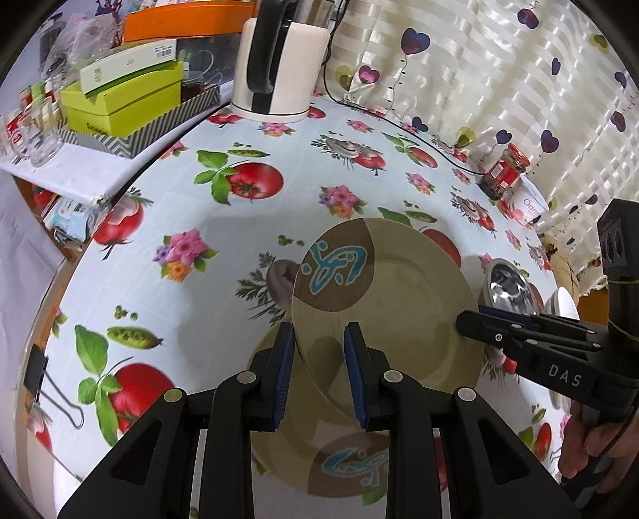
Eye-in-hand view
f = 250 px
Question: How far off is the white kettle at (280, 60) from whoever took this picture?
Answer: 25 centimeters.

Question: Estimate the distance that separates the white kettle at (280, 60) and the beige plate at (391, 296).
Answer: 34 centimeters.

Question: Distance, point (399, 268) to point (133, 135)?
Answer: 35 centimeters.

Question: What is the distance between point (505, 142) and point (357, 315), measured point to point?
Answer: 60 centimeters.

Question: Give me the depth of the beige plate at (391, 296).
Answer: 16 centimeters.

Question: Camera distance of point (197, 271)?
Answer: 19 centimeters.

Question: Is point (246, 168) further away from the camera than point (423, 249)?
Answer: Yes.

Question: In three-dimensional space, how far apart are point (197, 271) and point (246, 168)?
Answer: 15 centimeters.

